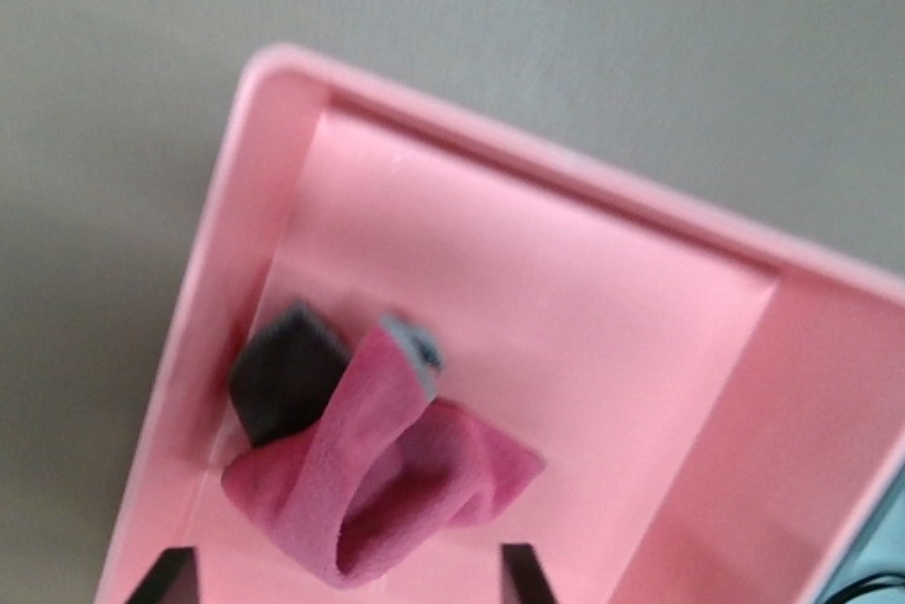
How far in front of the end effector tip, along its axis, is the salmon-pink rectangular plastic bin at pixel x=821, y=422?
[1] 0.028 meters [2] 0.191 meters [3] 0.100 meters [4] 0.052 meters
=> 3
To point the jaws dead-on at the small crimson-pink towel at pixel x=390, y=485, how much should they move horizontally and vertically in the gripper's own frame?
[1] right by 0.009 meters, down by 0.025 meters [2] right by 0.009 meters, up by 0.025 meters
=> 1
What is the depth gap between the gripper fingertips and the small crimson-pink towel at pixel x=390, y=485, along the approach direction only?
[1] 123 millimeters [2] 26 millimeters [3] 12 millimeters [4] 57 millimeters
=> 1
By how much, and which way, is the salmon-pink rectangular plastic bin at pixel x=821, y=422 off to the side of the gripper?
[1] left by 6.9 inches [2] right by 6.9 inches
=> 2
